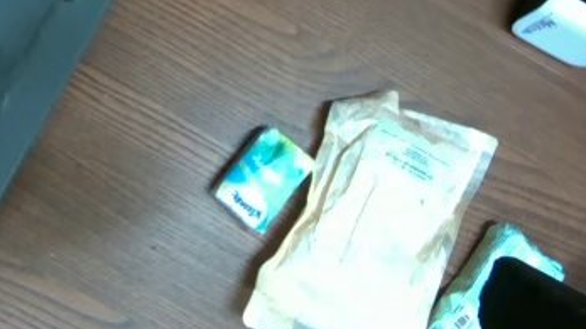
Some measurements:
Say the depth of the small teal packet seen at column 271, row 169. The camera is 17.3 in from the small teal packet seen at column 271, row 169.
I'd like the distance from the camera to the beige pouch. Looks like 17.2 in.
how long the small teal packet seen at column 271, row 169 in real life That's around 2.9 in.
narrower than 1 in, the small teal packet seen at column 271, row 169? (Y/N) N
